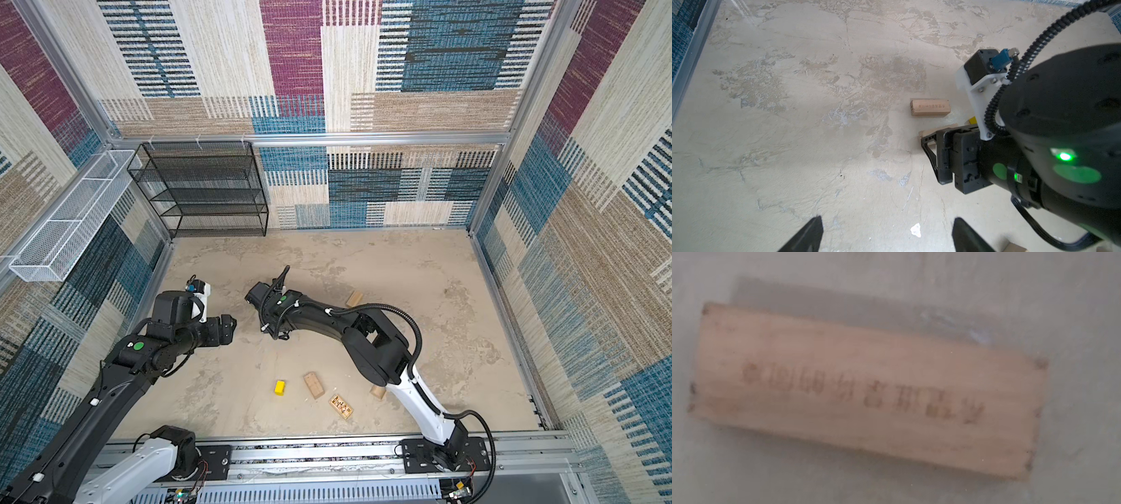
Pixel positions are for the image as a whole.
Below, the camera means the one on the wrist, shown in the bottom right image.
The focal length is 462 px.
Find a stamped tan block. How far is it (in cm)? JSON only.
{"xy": [869, 388], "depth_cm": 9.8}
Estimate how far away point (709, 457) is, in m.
0.117
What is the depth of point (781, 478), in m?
0.115
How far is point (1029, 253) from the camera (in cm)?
10.8
